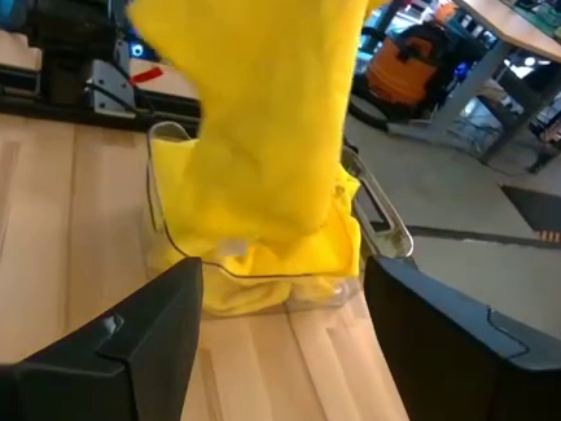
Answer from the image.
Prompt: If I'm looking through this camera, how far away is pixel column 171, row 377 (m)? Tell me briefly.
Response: The depth is 0.075 metres.

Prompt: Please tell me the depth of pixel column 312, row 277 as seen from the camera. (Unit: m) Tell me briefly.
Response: That's 0.376 metres.

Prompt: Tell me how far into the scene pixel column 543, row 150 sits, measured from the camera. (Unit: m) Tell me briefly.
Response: Close to 3.369 metres.

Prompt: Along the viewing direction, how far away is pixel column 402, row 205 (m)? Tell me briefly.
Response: 2.307 metres, roughly.

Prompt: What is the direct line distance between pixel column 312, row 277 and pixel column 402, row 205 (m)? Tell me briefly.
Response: It's about 2.030 metres.

